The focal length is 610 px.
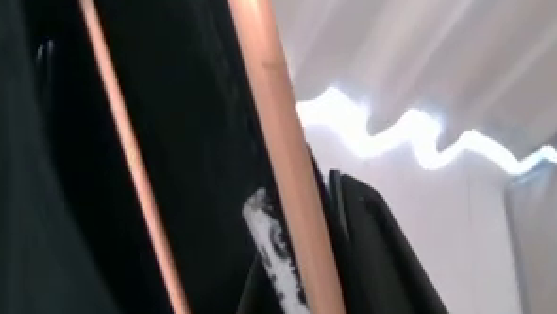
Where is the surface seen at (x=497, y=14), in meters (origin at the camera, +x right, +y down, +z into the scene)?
(0.410, -0.266, 1.173)

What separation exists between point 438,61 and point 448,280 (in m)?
0.490

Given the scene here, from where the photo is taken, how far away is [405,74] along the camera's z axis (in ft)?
4.366

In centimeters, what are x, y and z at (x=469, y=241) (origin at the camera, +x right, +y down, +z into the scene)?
(45.2, 20.0, 144.2)

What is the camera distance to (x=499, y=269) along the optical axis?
1434mm

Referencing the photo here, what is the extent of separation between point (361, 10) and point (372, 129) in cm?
35.0

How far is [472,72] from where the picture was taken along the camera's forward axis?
1.327 metres

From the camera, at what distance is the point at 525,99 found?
4.580 ft

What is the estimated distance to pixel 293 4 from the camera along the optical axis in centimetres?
122.3

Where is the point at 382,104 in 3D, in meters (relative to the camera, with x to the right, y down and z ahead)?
(0.238, -0.118, 1.429)

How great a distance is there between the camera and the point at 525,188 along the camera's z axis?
1.510 metres

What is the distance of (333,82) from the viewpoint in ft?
4.629

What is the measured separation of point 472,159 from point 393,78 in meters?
0.356

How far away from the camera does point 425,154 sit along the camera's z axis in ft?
4.938

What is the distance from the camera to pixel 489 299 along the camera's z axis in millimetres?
1388
